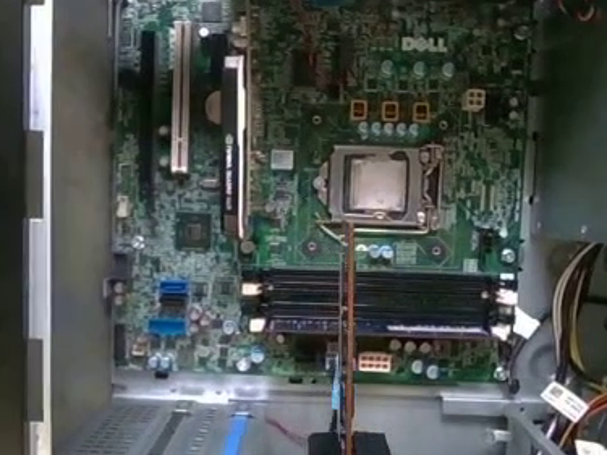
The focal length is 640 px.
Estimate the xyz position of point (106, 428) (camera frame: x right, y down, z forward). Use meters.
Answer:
(-0.107, 0.109, 0.340)

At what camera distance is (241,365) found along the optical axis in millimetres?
387

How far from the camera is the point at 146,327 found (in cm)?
38.6

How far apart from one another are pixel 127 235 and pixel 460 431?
244mm

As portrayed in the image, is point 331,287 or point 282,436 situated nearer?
point 331,287

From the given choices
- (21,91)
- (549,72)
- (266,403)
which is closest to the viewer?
(21,91)

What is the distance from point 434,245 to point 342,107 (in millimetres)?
99

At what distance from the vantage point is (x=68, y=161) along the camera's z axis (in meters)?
0.32

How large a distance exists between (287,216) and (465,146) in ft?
0.37

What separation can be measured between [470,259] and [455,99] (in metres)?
0.10

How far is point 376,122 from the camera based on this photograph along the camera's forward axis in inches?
15.09

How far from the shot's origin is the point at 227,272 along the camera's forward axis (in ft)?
1.27

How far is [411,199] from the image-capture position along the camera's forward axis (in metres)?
0.38

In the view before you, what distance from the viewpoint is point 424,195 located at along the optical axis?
38.2 centimetres

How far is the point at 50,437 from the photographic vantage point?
0.24m

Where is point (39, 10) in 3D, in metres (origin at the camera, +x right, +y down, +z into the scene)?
(-0.095, -0.078, 0.231)

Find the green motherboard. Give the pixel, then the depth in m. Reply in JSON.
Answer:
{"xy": [423, 78], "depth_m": 0.383}
